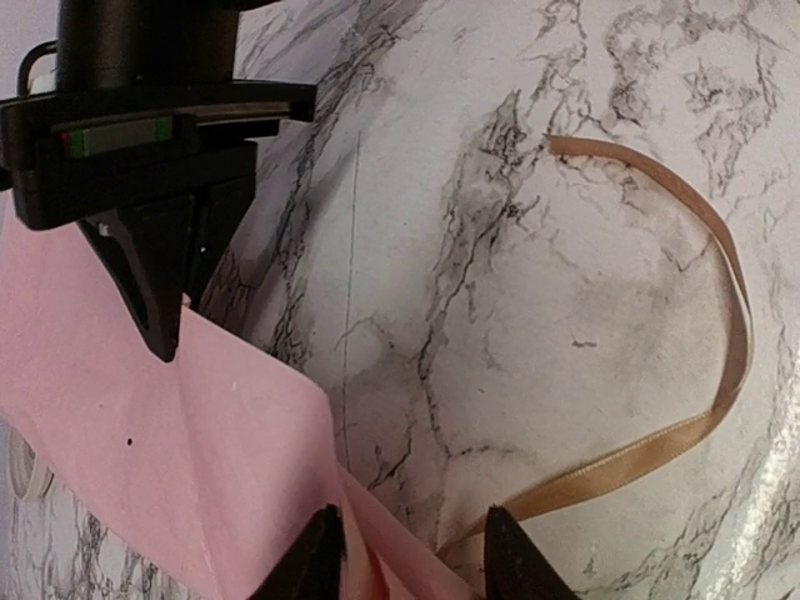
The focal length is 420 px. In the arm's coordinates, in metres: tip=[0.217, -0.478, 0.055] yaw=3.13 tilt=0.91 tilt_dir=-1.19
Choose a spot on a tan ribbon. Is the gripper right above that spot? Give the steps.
Tan ribbon: at (629, 463)
Where the gripper would land: (468, 511)
Gap right in the picture: about 0.052 m
Gap up in the picture: about 0.012 m
Picture right, in the arm's axes = (cos(yaw), sin(yaw)) = (cos(3.13), sin(3.13)) = (-1.000, 0.012)
Picture up, in the arm's axes = (-sin(yaw), cos(yaw)) = (-0.012, -1.000)
Move = gap right * picture right + gap up * picture up = 0.052 * (-1.000, 0.012) + 0.012 * (-0.012, -1.000) = (-0.052, -0.011) m
Target = tip + move = (0.217, -0.478) + (-0.052, -0.011) = (0.165, -0.489) m
Distance to move = sqrt((-0.052)^2 + (-0.011)^2) = 0.053 m
Lined up (within 0.02 m)? 0.053 >= 0.02, so no
